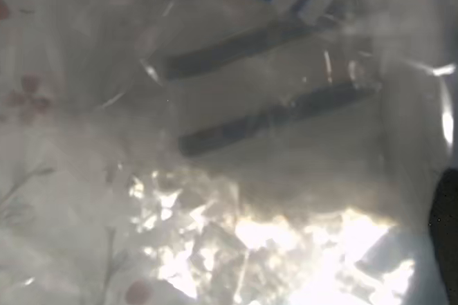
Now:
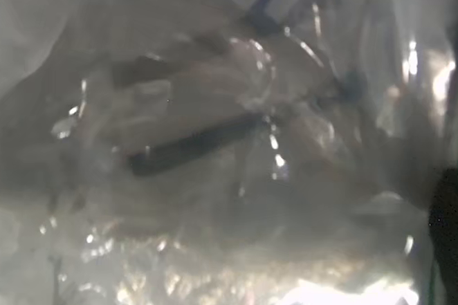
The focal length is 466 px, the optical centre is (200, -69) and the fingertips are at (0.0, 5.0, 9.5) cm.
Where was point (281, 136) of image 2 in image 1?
[314, 125]
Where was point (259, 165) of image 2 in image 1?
[293, 150]
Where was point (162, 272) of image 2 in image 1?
[205, 243]
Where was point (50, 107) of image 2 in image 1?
[110, 93]
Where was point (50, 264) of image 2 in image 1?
[106, 232]
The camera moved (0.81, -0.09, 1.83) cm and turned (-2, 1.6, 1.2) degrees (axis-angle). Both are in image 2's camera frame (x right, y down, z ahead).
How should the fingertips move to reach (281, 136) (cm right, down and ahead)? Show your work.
Same point in image 1: (314, 125)
Lens distortion: small
Without the rotation = (314, 125) rotated by (2, -1.6, -1.2) degrees = (303, 103)
Disparity in y = 103 − 136 = -33 px
Pixels from centre = 103 − (-69) = 172 px
Depth = (focal length × move down − pixels from centre × move ahead) / disparity = (466 × (-0.09) − 172 × 1.83) / (-33) = (-41.94 − 314.76) / (-33) = -356.7 / (-33) = 10.8 cm
Right of the camera ≈ 1.9 cm
Down from the camera ≈ 4.5 cm
From the fingertips = (right, down, depth) − fingertips = (1.9, 4.5, 10.8) − (0.0, 5.0, 9.5) = (1.9, -0.5, 1.3) cm
Would closing now pinch that exact spot? maybe
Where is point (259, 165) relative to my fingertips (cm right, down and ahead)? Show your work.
Same point in image 1: (293, 150)
Lens distortion: small
Without the rotation = (293, 150) rotated by (2, -1.6, -1.2) degrees = (283, 128)
Disparity in y = 128 − 165 = -37 px
Pixels from centre = 128 − (-69) = 197 px
Depth = (focal length × move down − pixels from centre × move ahead) / disparity = (466 × (-0.09) − 197 × 1.83) / (-37) = (-41.94 − 360.51) / (-37) = -402.45 / (-37) = 10.9 cm
Right of the camera ≈ 1.4 cm
Down from the camera ≈ 5.1 cm
From the fingertips = (right, down, depth) − fingertips = (1.4, 5.1, 10.9) − (0.0, 5.0, 9.5) = (1.4, 0.1, 1.4) cm
Would closing now pinch that exact spot? maybe
